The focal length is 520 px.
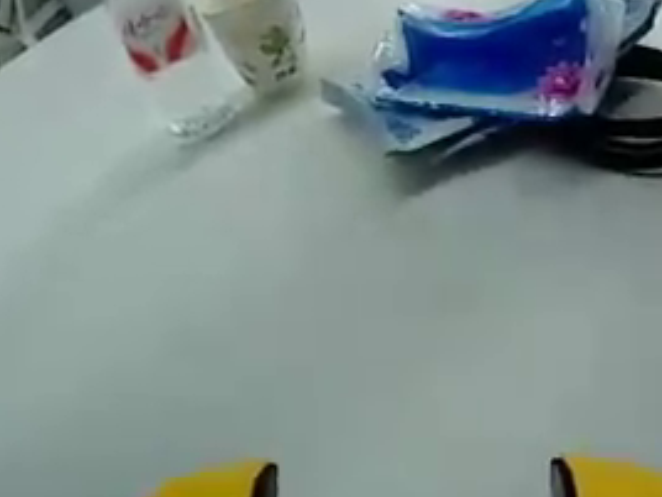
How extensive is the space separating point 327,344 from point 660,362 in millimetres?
135

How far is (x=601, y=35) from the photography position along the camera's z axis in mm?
220

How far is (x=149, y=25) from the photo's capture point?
299mm

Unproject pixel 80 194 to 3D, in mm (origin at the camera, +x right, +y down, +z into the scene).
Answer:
(-200, -41, 378)

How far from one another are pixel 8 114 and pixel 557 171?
698 mm

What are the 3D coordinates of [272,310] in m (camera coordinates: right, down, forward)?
(-0.027, 0.028, 0.241)

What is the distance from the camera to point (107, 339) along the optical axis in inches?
10.29

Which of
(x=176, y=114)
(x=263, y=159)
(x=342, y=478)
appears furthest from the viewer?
(x=176, y=114)

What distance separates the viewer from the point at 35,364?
0.267 m

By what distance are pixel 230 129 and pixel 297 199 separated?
10.8 centimetres

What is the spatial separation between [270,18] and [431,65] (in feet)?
0.385

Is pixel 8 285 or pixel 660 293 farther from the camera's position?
pixel 8 285

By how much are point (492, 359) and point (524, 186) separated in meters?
0.097

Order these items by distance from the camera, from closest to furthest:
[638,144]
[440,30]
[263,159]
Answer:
[638,144], [440,30], [263,159]

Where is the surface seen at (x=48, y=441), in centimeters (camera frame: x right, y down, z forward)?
(-15.0, 9.8, 22.8)

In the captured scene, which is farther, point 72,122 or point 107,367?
point 72,122

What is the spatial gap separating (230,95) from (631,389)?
0.349 meters

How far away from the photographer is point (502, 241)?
226 mm

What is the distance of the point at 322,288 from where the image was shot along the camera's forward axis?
240 millimetres

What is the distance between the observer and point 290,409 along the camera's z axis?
0.667 ft

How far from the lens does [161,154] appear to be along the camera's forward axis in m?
0.374

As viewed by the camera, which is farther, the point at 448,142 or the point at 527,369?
the point at 448,142

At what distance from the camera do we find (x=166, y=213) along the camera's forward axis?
319 mm
